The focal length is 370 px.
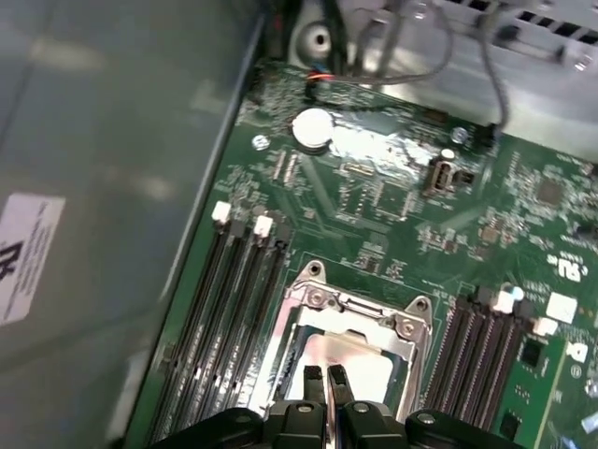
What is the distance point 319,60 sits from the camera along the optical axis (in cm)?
20.5

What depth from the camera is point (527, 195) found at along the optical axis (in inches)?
7.27

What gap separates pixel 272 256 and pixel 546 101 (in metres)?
0.171

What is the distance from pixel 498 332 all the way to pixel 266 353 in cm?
11.2

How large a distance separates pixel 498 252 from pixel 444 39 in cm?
11.9

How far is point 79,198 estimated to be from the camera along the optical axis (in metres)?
0.095

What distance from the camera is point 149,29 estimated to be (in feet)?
0.332

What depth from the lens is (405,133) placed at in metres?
0.187

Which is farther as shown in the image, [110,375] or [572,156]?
[572,156]

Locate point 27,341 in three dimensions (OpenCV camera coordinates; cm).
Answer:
(-6.8, 2.8, 9.2)

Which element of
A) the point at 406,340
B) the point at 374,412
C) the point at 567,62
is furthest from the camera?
the point at 567,62

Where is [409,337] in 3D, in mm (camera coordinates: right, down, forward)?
(53, 51, 176)

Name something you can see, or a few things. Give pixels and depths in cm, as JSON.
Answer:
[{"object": "thin silver windowed cpu cover", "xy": [364, 313], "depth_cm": 17.8}, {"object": "silver-grey square cpu", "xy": [360, 359], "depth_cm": 17.4}]

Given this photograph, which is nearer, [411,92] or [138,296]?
[138,296]

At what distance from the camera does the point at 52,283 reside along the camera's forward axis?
94 millimetres

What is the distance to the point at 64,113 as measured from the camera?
8.1 centimetres

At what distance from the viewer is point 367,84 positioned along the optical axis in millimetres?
201

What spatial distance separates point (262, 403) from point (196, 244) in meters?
0.085
